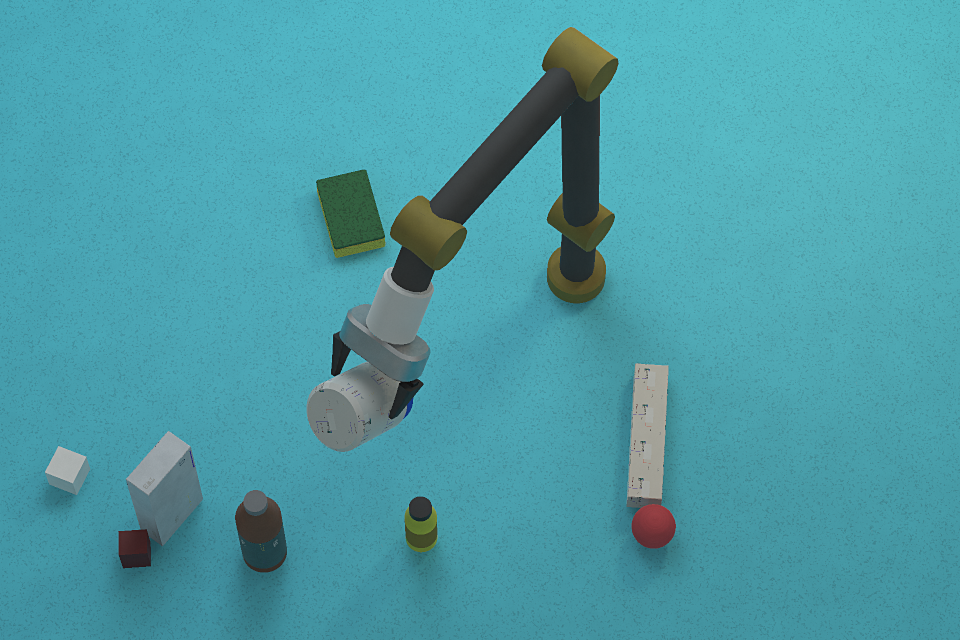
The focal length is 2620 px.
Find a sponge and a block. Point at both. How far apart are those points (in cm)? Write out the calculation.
Sponge: at (350, 213), depth ~ 366.1 cm
Block: at (134, 548), depth ~ 342.0 cm
Difference in the image plane ~ 52.2 cm
Depth difference = 366.1 - 342.0 = 24.1 cm
Distance = sqrt(difference in the image plane**2 + depth difference**2) = sqrt(52.2**2 + 24.1**2) = 57.5 cm
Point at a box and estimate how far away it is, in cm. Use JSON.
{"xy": [165, 488], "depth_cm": 335.4}
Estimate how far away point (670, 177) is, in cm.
372.6
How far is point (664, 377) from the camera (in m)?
3.55
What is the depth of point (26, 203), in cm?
370.2
